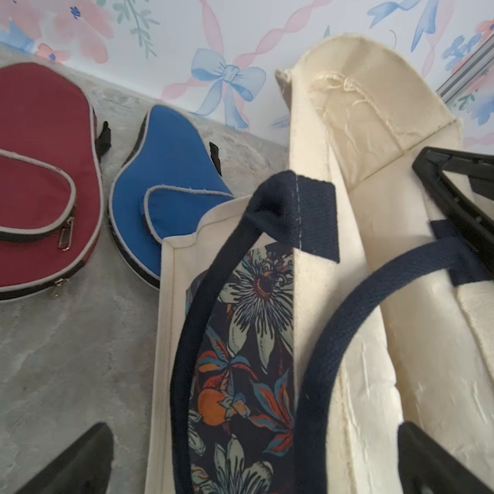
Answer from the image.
Query: Tell me the end-effector-frame translation to the blue case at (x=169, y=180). (in mm) Leave out the unit. Positive means left and down and forward.
Result: (+109, -11, +314)
